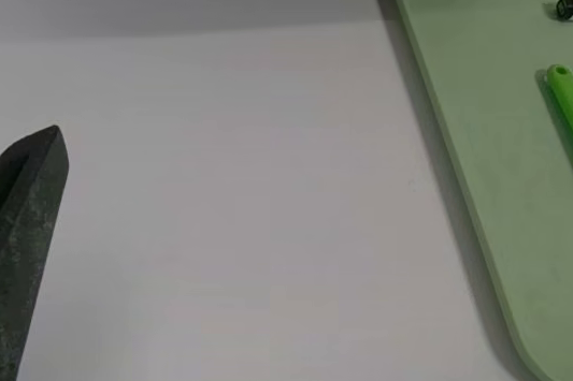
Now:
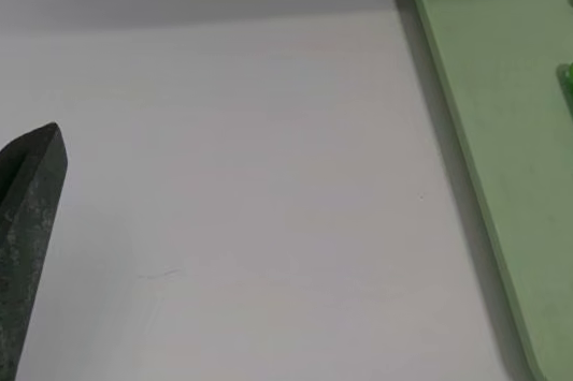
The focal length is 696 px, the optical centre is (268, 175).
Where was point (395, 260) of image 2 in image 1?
[384, 248]
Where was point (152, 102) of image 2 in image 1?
[152, 103]
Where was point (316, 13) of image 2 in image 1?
[307, 23]
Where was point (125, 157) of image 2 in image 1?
[127, 153]
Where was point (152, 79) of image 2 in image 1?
[152, 83]
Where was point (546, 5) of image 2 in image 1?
[524, 16]
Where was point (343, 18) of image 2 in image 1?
[332, 28]
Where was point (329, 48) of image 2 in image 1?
[319, 55]
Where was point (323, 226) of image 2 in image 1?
[314, 217]
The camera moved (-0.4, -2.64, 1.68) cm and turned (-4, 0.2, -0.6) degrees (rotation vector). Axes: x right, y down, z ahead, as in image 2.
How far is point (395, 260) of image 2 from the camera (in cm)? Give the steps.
Same point in image 1: (384, 248)
Lens distortion: small
With the camera's turn undone = (384, 248) rotated by (4, -0.2, 0.6) degrees = (380, 200)
Disparity in y = 200 - 260 = -60 px
Pixels from centre = 200 - 175 = 25 px
Depth = (focal length * move down - pixels from centre * move ahead) / disparity = (696 * (-2.64) - 25 * 1.68) / (-60) = (-1837.44 - 42) / (-60) = -1879.44 / (-60) = 31.3 cm
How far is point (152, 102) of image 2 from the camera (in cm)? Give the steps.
Same point in image 1: (152, 103)
Lens distortion: small
With the camera's turn undone = (152, 103) rotated by (4, -0.2, 0.6) degrees = (149, 52)
Disparity in y = 52 - 102 = -50 px
Pixels from centre = 52 - 175 = -123 px
Depth = (focal length * move down - pixels from centre * move ahead) / disparity = (696 * (-2.64) - (-123) * 1.68) / (-50) = (-1837.44 - (-206.64)) / (-50) = -1630.8 / (-50) = 32.6 cm
